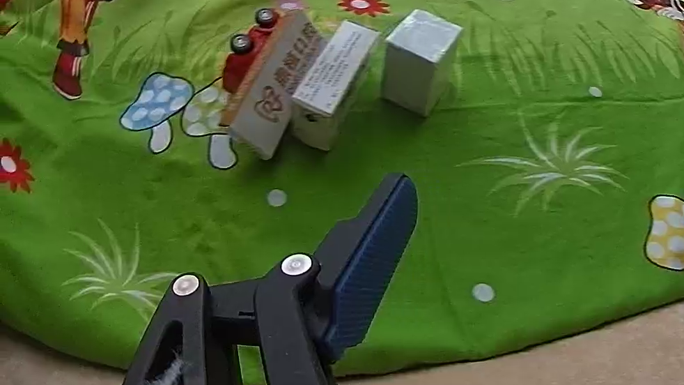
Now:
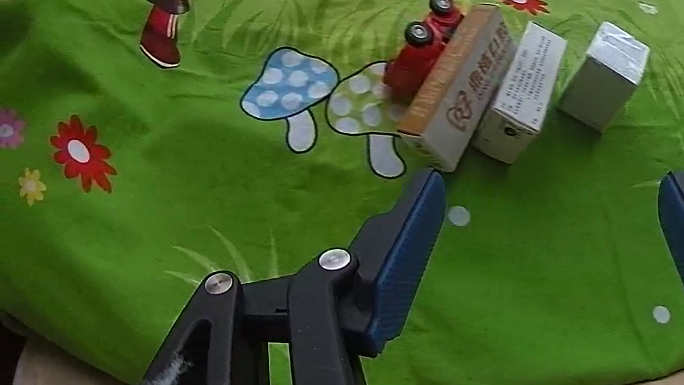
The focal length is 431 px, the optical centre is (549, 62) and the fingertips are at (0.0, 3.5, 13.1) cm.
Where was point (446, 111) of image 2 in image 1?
[253, 104]
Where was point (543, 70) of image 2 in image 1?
[347, 61]
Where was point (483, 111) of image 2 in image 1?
[295, 103]
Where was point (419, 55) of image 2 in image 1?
[241, 61]
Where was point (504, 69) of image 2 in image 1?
[311, 64]
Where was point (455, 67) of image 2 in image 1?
[261, 66]
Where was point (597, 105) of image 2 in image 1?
[409, 89]
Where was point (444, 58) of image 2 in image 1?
[256, 60]
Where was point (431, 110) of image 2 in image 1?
[238, 104]
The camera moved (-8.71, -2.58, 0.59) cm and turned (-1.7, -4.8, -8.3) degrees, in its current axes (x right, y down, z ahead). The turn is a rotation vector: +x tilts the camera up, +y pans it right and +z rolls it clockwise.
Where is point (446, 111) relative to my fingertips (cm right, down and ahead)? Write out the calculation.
Match in image 1: (253, 104)
Lens distortion: too large to triangulate
Depth by eye ≈ 18.1 cm
Right of the camera = (x − centre x) × depth / focal length = (446 − 549) × 18.1 / 431 = -4.3 cm
Down from the camera = (y − centre y) × depth / focal length = (111 − 62) × 18.1 / 431 = 2.1 cm
Offset = (right, down, depth) − fingertips = (-4.3, 2.1, 18.1) − (0.0, 3.5, 13.1) = (-4.3, -1.4, 5.0) cm
Would closing now pinch that exact spot? no
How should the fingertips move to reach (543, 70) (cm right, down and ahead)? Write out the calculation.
Match in image 1: (347, 61)
Lens distortion: too large to triangulate
Depth by eye ≈ 21.9 cm
Right of the camera = (x − centre x) × depth / focal length = (543 − 549) × 21.9 / 431 = -0.3 cm
Down from the camera = (y − centre y) × depth / focal length = (70 − 62) × 21.9 / 431 = 0.4 cm
Offset = (right, down, depth) − fingertips = (-0.3, 0.4, 21.9) − (0.0, 3.5, 13.1) = (-0.3, -3.1, 8.8) cm
Would closing now pinch that exact spot? no
